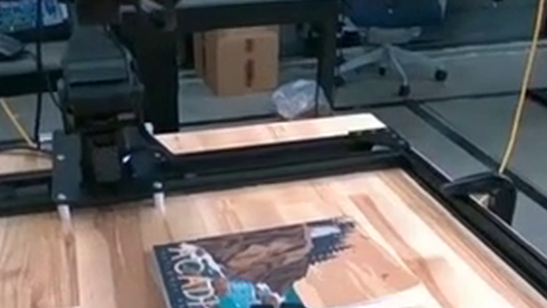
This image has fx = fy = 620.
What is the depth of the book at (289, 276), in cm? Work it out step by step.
Physical size: about 22.2 cm
Endpoints: (165, 299), (393, 257)
Size in pixels = sqrt((393 - 165)^2 + (299 - 257)^2) = 232 px
Depth = focal length * physical size / size in pixels = 620 * 22.2 / 232 = 59.3 cm
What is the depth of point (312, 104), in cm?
276.7
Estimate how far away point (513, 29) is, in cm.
370.5
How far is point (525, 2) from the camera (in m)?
3.64
